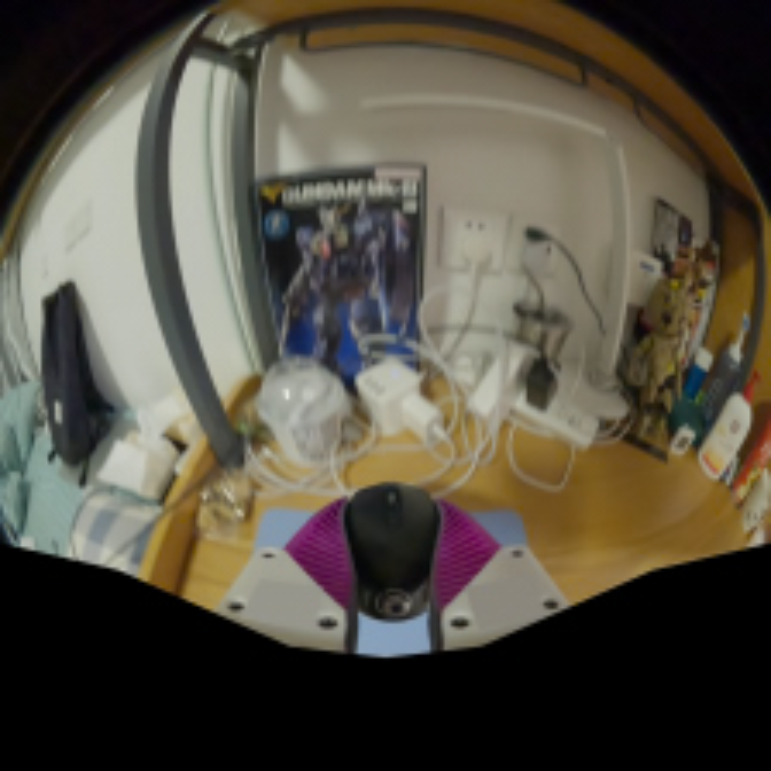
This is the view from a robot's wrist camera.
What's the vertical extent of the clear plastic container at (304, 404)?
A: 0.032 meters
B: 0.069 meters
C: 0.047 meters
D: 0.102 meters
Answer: D: 0.102 meters
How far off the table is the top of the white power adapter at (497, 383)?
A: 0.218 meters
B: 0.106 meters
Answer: B: 0.106 meters
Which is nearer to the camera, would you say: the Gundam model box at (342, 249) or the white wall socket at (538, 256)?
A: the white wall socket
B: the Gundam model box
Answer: B: the Gundam model box
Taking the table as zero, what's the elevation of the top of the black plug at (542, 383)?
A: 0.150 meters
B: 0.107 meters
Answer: B: 0.107 meters
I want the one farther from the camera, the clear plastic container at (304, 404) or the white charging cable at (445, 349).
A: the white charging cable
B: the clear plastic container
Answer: A: the white charging cable
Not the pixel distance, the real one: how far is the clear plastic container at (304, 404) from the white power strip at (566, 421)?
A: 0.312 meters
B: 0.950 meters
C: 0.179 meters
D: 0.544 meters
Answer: A: 0.312 meters
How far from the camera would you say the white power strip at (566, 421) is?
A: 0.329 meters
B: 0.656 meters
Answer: A: 0.329 meters
